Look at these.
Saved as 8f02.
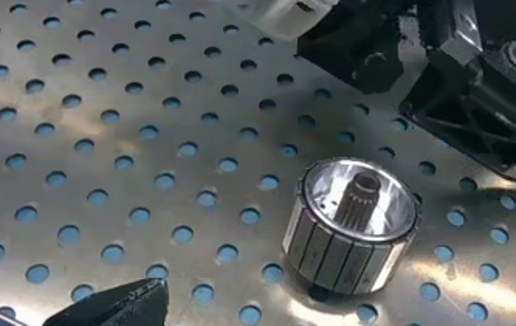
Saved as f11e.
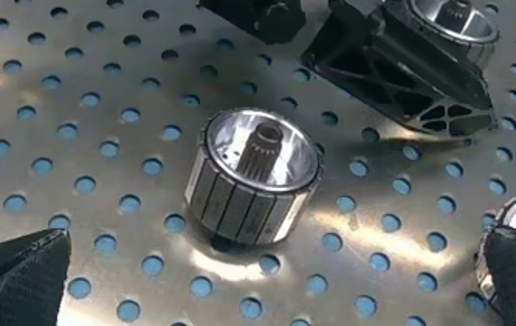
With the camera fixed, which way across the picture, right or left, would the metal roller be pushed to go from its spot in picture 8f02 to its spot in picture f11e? left
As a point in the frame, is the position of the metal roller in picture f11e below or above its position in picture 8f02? above
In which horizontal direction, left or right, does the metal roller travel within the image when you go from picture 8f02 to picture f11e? left
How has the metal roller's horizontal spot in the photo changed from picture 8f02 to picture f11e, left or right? left
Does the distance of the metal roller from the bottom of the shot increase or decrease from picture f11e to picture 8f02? decrease
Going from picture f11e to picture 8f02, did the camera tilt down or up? up
